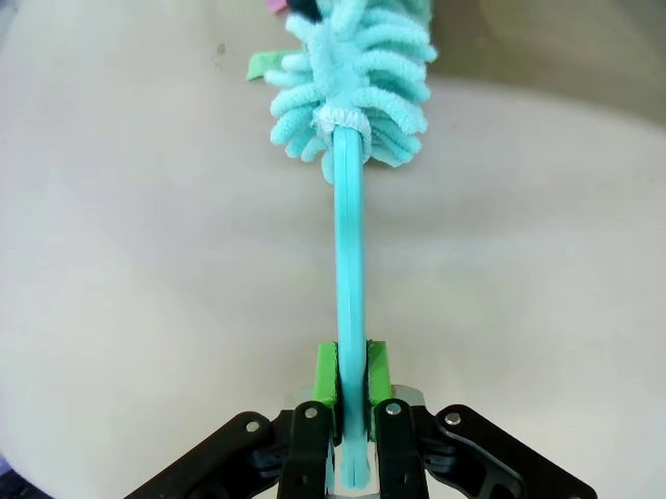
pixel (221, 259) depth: 9 in.
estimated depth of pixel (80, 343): 10 in.
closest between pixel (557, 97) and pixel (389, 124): Pixel (389, 124).
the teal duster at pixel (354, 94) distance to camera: 5 in.
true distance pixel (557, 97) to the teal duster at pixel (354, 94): 6 in.
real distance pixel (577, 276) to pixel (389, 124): 6 in.
